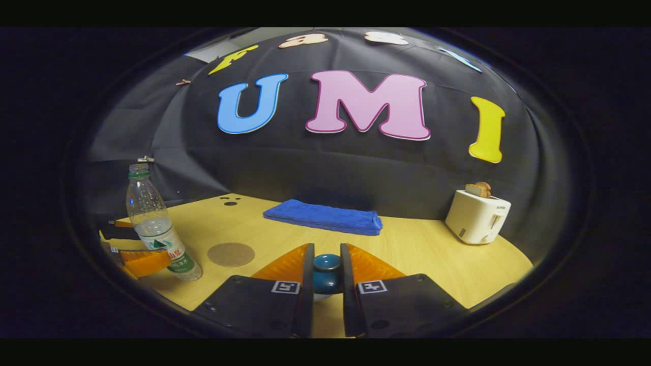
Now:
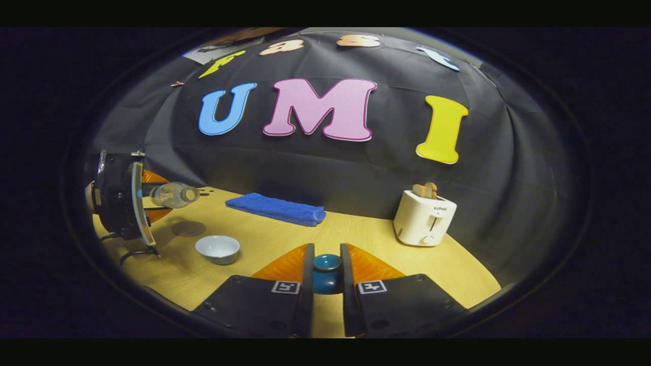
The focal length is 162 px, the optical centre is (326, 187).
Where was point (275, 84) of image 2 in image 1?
[314, 75]
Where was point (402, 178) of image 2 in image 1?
[453, 178]
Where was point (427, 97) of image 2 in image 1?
[472, 98]
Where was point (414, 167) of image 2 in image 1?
[465, 167]
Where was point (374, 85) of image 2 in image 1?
[423, 83]
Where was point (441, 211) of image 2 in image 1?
[501, 210]
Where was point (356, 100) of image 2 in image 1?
[410, 97]
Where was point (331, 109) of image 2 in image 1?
[386, 104]
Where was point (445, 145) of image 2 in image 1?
[492, 145]
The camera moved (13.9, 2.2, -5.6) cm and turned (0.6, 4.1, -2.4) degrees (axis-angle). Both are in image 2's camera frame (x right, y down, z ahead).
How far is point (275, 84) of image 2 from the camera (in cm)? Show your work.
Same point in image 1: (314, 75)
Lens distortion: too large to triangulate
Depth by eye ≈ 48.8 cm
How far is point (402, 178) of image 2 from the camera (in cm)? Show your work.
Same point in image 1: (453, 178)
Lens distortion: too large to triangulate
Depth by eye ≈ 48.1 cm
